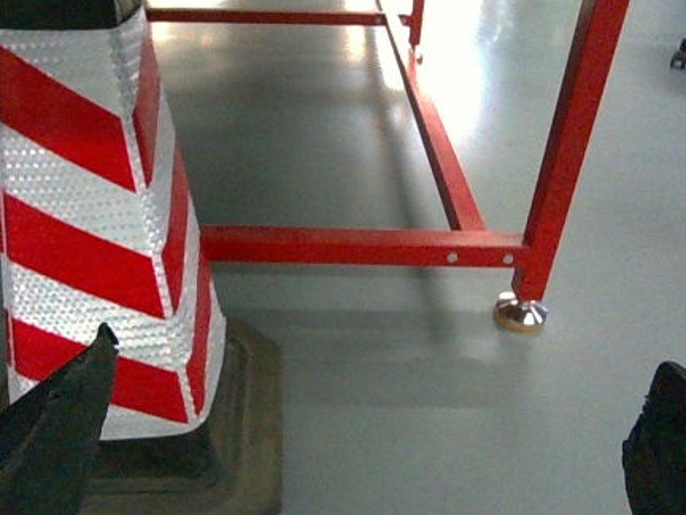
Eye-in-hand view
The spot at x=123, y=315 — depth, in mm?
585mm.
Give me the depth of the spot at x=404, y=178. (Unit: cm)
136.1cm.
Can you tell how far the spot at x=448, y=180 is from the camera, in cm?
106.8cm.
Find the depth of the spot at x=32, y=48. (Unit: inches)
18.5in.
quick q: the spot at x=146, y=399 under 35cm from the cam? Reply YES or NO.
NO.
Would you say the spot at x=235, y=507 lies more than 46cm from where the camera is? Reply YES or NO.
YES.
